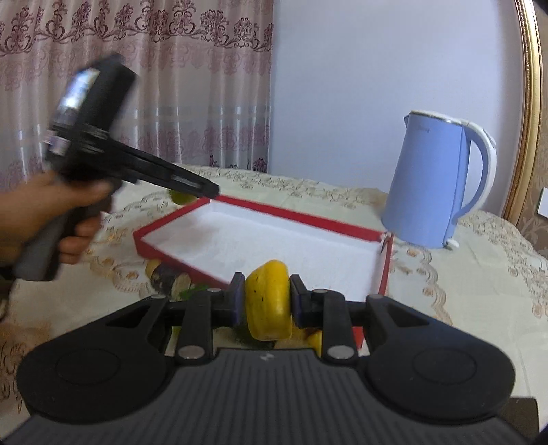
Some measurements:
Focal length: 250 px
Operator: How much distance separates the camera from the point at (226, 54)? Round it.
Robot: 43 in
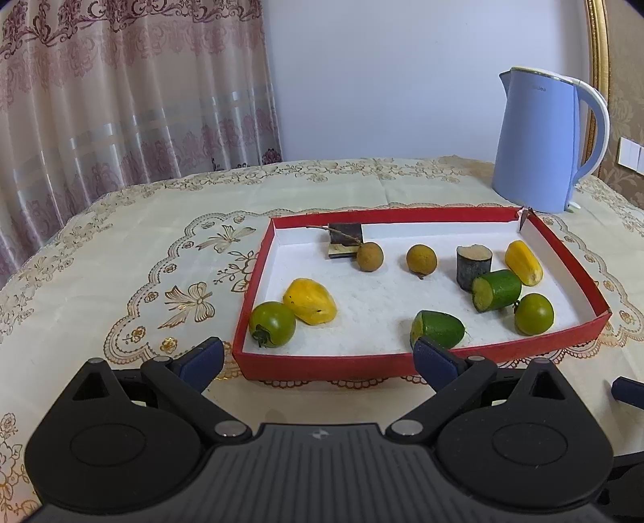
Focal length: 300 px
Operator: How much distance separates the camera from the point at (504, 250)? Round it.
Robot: 12 in
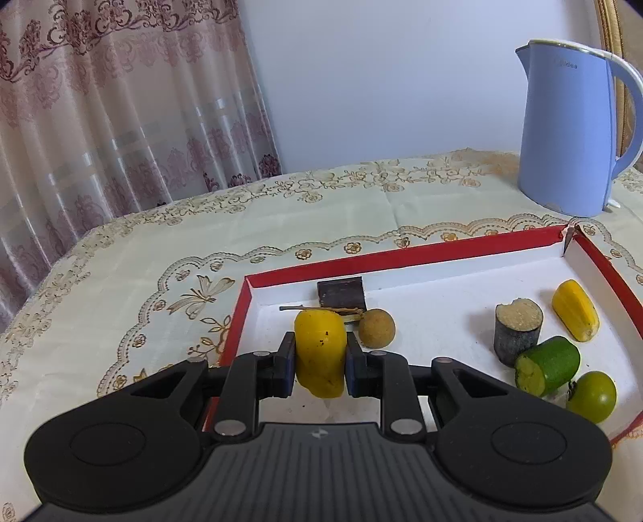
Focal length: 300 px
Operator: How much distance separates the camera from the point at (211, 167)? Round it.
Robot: 41 in
